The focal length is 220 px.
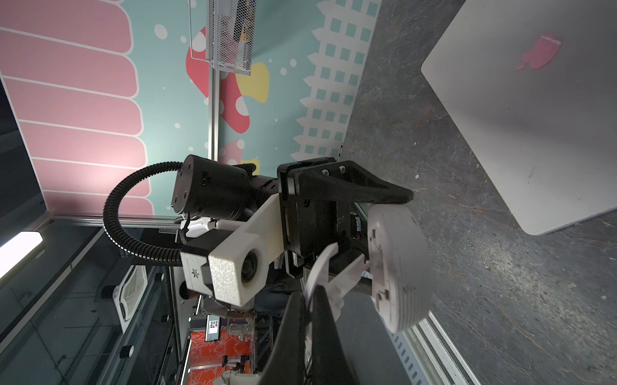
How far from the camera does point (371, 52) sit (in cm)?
58.5

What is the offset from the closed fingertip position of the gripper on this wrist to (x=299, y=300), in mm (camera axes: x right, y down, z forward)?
(-2, -8, -9)

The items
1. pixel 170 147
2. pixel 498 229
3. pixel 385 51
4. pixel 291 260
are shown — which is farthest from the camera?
pixel 170 147

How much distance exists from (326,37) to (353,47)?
0.294 feet

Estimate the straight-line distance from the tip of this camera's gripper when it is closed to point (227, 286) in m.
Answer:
0.054

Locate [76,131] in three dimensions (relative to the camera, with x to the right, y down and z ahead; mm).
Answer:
(-665, -150, 630)

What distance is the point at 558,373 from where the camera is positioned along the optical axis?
0.209 meters

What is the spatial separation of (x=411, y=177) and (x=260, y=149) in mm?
502

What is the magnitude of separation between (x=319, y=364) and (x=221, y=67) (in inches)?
22.57

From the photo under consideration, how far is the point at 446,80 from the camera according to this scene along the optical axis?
13.76 inches

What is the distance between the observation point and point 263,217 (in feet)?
0.559

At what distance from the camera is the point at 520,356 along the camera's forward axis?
237mm

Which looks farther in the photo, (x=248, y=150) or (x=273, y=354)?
(x=248, y=150)

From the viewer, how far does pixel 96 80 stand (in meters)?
0.586

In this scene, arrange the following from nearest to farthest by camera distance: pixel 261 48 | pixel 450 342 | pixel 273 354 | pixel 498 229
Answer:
1. pixel 273 354
2. pixel 498 229
3. pixel 450 342
4. pixel 261 48

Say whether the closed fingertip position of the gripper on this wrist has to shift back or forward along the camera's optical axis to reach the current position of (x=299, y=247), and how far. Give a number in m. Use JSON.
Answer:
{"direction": "forward", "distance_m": 0.088}

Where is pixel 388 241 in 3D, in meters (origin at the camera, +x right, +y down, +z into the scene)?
(0.042, 0.026, 0.108)

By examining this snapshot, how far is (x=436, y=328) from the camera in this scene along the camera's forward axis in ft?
1.111

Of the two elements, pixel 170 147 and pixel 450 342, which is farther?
pixel 170 147

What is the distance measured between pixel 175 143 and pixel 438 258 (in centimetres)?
75.3

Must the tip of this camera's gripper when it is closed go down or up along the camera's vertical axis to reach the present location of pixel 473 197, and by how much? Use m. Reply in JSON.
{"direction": "up", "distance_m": 0.036}

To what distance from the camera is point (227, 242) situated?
0.445ft

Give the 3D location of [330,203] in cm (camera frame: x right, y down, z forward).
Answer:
(2.6, 1.5, 20.8)

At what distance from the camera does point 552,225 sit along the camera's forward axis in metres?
0.216

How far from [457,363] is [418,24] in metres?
0.543

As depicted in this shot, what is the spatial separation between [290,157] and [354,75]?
32.5cm

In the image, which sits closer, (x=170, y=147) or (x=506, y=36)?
(x=506, y=36)
